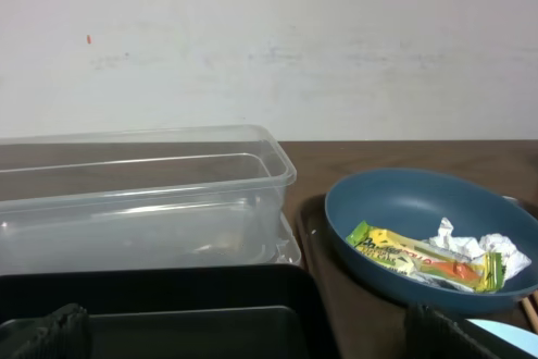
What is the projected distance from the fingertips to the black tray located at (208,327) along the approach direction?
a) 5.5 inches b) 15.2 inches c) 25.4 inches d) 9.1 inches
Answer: a) 5.5 inches
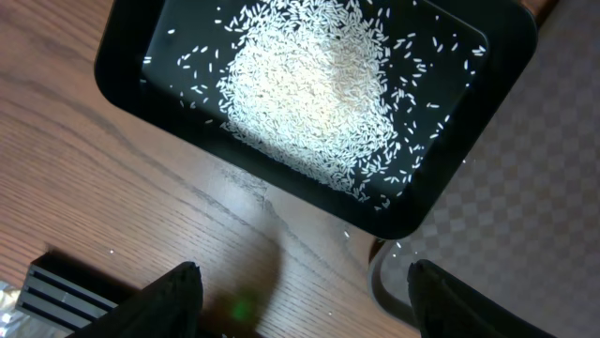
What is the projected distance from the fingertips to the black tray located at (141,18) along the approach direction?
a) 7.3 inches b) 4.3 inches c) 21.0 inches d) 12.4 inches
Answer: a) 7.3 inches
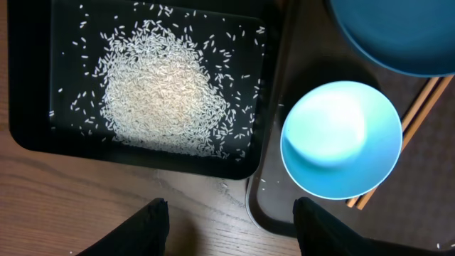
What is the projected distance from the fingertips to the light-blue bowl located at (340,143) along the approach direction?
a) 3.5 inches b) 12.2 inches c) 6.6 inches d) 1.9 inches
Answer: c) 6.6 inches
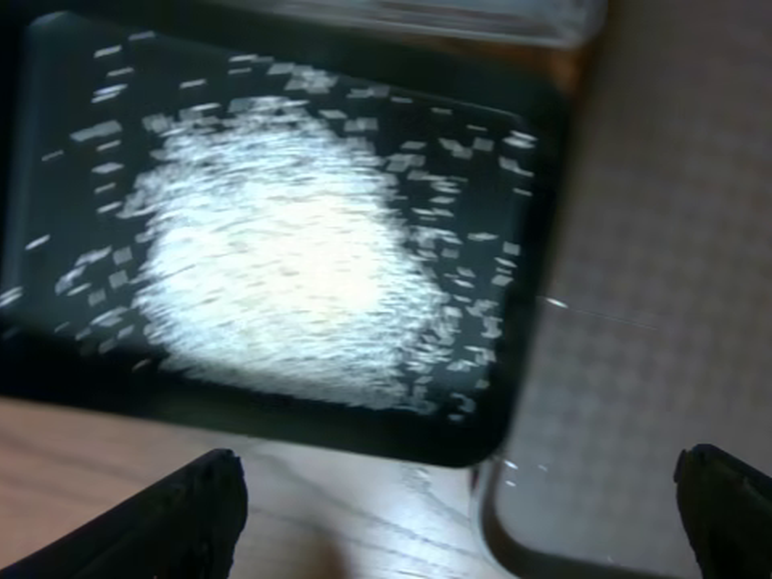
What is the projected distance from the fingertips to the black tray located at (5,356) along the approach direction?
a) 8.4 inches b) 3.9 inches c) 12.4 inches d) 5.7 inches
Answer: d) 5.7 inches
